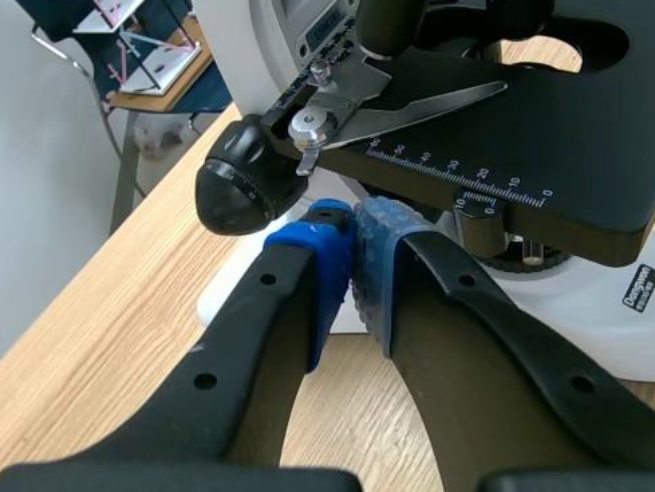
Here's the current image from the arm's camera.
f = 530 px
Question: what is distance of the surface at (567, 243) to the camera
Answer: 150 millimeters.

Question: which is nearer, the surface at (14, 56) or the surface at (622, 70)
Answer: The surface at (622, 70).

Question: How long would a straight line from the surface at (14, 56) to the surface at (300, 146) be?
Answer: 1284 millimeters.

